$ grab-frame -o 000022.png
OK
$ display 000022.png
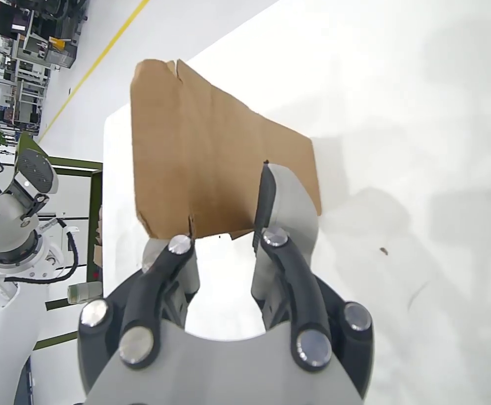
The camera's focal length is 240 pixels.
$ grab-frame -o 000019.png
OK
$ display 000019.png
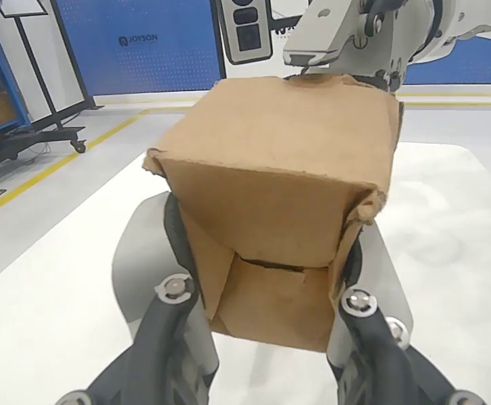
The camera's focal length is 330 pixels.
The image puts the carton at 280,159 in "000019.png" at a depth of 10.1 cm.
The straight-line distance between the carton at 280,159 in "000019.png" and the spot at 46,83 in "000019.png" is 359.9 cm.
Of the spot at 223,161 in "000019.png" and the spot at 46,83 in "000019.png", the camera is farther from the spot at 46,83 in "000019.png".
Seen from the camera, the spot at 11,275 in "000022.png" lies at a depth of 29.1 cm.
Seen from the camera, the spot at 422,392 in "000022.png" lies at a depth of 17.1 cm.
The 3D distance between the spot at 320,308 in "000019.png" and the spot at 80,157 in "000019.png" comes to 257.3 cm.
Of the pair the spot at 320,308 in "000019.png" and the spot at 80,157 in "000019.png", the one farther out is the spot at 80,157 in "000019.png".
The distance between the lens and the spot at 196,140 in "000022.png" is 10.4 cm.
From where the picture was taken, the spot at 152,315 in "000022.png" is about 6.6 cm away.
